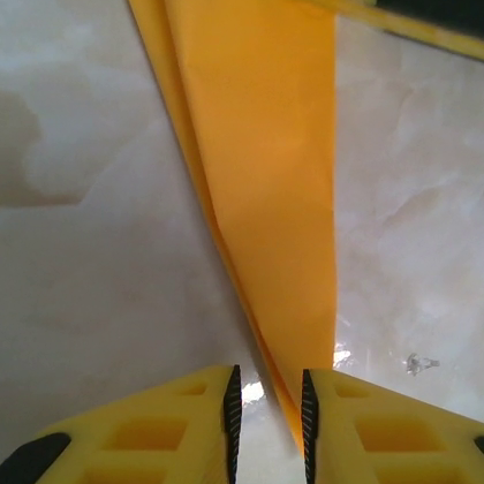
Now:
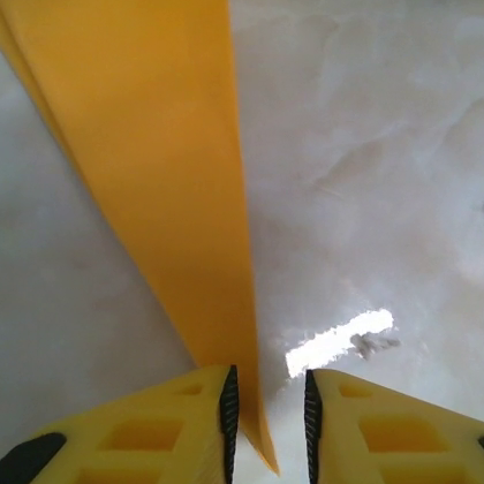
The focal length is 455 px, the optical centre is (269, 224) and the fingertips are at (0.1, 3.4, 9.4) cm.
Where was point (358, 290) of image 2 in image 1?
[411, 315]
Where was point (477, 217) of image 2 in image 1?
out of view
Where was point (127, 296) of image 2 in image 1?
[224, 307]
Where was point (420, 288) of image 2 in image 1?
[457, 318]
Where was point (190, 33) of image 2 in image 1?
[304, 85]
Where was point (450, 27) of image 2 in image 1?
out of view
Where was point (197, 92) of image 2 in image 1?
[304, 134]
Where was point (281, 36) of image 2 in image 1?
[370, 95]
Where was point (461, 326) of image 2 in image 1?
out of view
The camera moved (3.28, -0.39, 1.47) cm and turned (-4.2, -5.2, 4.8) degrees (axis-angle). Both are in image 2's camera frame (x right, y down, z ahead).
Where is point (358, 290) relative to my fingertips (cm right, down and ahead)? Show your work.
Same point in image 1: (411, 315)
Lens distortion: small
Corrected for the turn = (411, 315) rotated by (4.2, 5.2, -4.8) degrees = (462, 269)
Disparity in x = 462 - 358 = 104 px
Pixels from centre = 462 - 269 = 193 px
Depth = (focal length · move right - pixels from centre · move ahead) / disparity = (455 · 3.28 - 193 · 1.47) / 104 = (1492.4 - 283.71) / 104 = 1208.69 / 104 = 11.6 cm
Right of the camera = (x - centre x) · depth / focal length = (358 - 269) · 11.6 / 455 = 2.3 cm
Down from the camera = (y - centre y) · depth / focal length = (290 - 224) · 11.6 / 455 = 1.7 cm
Offset = (right, down, depth) - fingertips = (2.3, 1.7, 11.6) - (0.1, 3.4, 9.4) = (2.2, -1.7, 2.2) cm
Between the fingers? no
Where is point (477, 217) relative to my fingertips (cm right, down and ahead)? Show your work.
Same point in image 1: out of view, so can't triangulate
Depth ≈ 12.6 cm
Right of the camera = (x - centre x) · depth / focal length = (477 - 269) · 12.6 / 455 = 5.8 cm
Down from the camera = (y - centre y) · depth / focal length = (217 - 224) · 12.6 / 455 = -0.2 cm
Offset = (right, down, depth) - fingertips = (5.8, -0.2, 12.6) - (0.1, 3.4, 9.4) = (5.7, -3.6, 3.2) cm
Between the fingers? no
